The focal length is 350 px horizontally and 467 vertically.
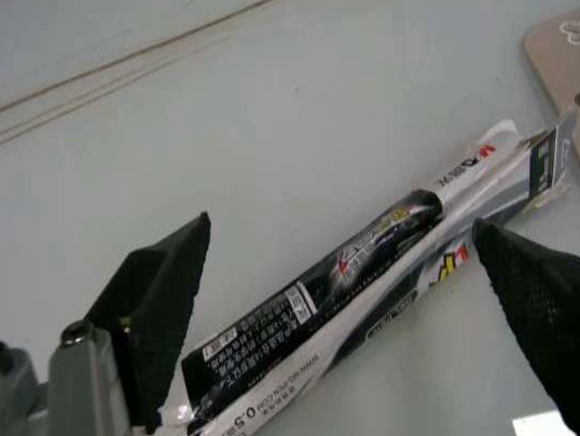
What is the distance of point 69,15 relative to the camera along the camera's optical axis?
0.31m

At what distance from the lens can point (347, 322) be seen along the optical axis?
5.01 inches

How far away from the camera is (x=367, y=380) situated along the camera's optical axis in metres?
0.14

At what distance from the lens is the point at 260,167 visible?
0.642ft

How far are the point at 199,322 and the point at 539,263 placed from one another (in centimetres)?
13.6

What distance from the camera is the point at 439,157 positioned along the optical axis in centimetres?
17.1

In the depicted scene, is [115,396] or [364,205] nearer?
[115,396]

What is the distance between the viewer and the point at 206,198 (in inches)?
7.71

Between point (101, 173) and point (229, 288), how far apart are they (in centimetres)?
11.3

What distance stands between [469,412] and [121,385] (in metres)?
0.12

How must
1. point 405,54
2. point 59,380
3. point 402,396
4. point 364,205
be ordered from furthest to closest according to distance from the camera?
point 405,54, point 364,205, point 402,396, point 59,380

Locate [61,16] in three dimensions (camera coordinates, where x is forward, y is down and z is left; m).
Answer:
(0.316, -0.133, 0.201)

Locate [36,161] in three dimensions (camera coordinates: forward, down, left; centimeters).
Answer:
(24.3, -2.9, 17.3)

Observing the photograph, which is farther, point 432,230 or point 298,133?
point 298,133

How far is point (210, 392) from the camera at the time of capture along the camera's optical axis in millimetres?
128

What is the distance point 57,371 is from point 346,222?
125mm

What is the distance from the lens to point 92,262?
19.6 cm
